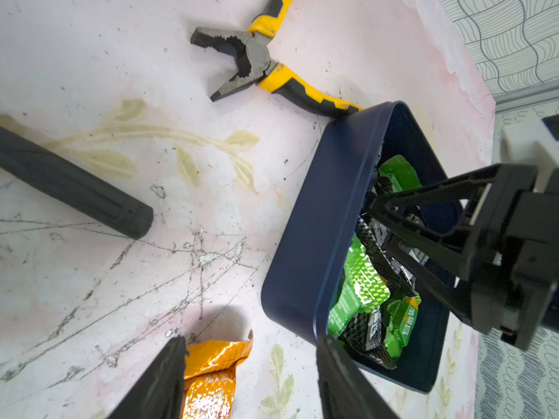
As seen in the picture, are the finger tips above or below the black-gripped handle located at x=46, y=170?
below

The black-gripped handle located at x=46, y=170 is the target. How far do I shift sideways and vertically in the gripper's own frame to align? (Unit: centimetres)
left: 9.0 and up: 5.5

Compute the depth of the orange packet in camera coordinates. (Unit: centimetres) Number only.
14.5

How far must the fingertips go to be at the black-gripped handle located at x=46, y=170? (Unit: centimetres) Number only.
11.3

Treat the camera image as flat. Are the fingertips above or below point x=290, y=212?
below

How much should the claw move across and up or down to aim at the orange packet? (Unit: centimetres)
left: 2.5 and down: 5.9

